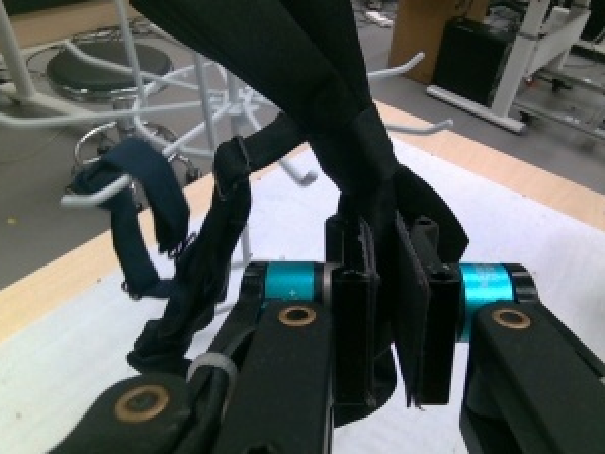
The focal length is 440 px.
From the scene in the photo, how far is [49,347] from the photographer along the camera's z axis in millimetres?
345

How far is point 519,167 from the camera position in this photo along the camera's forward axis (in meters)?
0.590

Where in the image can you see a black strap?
(351, 136)

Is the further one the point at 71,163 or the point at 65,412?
the point at 71,163

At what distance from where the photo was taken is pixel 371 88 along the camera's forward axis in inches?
83.78

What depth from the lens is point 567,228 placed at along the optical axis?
475mm

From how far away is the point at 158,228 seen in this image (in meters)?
0.180

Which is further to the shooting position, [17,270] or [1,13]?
[1,13]

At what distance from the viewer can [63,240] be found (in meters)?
1.308

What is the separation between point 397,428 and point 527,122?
200.2 cm

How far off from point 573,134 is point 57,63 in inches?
78.51

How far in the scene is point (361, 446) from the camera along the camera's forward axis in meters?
0.297

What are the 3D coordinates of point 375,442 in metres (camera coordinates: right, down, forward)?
(0.051, 0.149, 0.299)

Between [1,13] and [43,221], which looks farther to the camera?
[1,13]

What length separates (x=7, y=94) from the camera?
181.0cm

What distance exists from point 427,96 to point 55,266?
1.980m

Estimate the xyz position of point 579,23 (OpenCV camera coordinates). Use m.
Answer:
(1.373, -1.008, 2.064)

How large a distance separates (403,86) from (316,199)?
187.2cm
